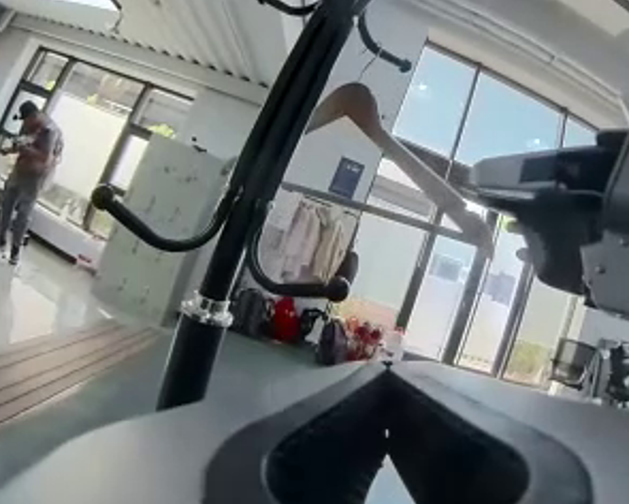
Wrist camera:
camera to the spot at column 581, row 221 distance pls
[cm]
17.6cm.

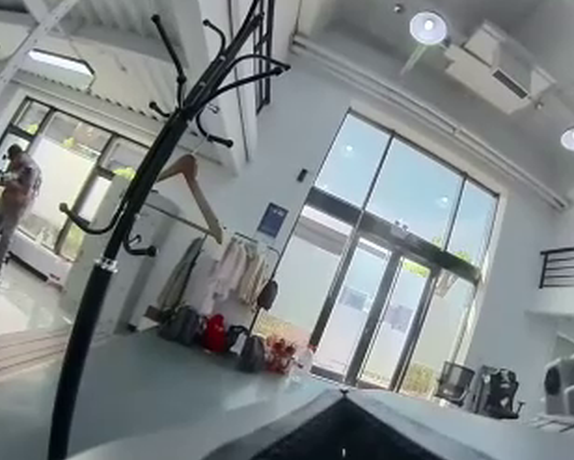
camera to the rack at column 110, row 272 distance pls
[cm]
60.0cm.

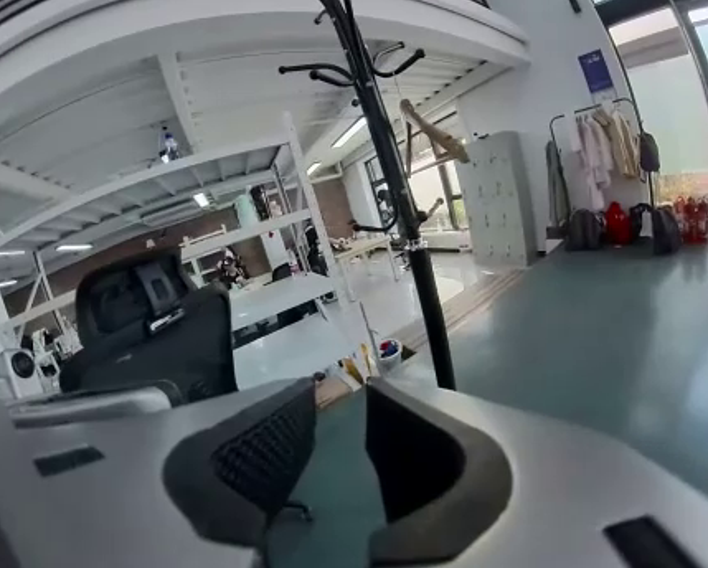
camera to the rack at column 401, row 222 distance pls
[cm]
55.9cm.

